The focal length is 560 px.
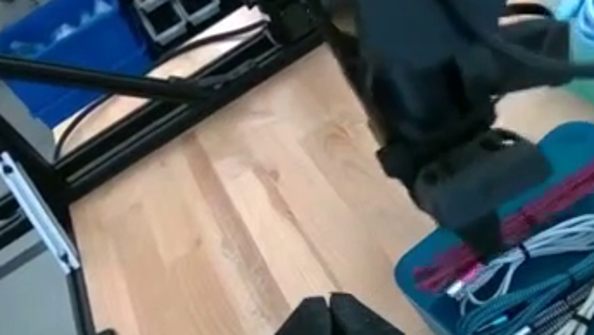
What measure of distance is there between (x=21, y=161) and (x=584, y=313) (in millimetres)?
584

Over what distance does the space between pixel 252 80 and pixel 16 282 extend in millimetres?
1678

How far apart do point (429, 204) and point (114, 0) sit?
2353 mm

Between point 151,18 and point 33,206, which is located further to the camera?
point 151,18

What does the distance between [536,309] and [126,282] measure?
15.44 inches

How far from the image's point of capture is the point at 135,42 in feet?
7.602

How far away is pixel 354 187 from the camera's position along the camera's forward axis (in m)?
0.551

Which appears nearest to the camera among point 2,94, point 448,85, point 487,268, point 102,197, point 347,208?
point 448,85

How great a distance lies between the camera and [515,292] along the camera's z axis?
1.316 ft

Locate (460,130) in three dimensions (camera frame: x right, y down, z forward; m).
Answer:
(0.083, -0.018, 0.294)

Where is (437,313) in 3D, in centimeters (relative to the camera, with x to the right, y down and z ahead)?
(10.6, 11.1, 42.1)

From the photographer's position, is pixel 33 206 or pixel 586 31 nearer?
pixel 586 31

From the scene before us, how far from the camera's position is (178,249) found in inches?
22.83

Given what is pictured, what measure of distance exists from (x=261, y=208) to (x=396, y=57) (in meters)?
0.366

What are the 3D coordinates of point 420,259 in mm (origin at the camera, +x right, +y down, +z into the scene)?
(89, 67, 406)

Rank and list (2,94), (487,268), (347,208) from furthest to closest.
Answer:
(2,94), (347,208), (487,268)

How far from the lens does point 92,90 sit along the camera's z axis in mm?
630

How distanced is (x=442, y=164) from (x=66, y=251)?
48.8cm

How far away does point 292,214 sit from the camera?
0.555m

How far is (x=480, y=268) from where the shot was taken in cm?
41.9

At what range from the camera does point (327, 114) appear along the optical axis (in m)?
0.634

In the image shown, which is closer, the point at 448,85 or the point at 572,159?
the point at 448,85

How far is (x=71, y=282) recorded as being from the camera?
0.604m
